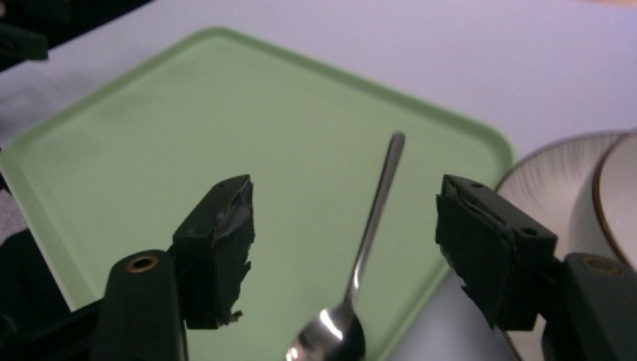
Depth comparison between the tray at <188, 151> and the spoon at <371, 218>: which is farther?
The tray
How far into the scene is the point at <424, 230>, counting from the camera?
~20.4 cm
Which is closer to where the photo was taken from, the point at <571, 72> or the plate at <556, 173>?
The plate at <556, 173>
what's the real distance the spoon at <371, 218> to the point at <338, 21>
~27.2 cm
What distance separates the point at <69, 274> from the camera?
~22.0 cm
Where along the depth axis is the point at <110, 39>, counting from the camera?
~45.2 cm
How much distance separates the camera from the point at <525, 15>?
~33.5 cm
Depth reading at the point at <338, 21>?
~38.5 cm
